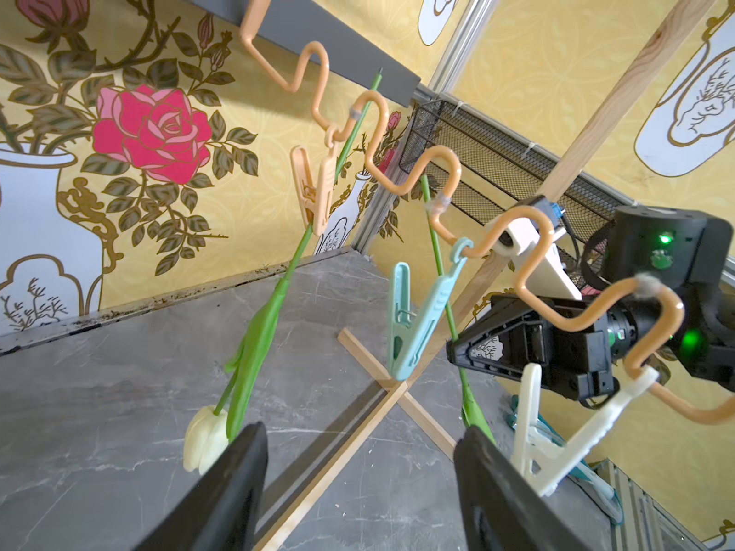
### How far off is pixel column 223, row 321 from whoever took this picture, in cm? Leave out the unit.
47.9

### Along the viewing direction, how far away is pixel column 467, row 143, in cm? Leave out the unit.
68.1

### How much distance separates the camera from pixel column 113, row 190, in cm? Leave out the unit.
33.9

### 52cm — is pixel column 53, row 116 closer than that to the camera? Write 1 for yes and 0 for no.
1

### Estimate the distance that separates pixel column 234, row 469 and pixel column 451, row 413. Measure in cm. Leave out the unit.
55.5

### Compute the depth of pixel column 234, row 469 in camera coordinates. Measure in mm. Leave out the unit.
77

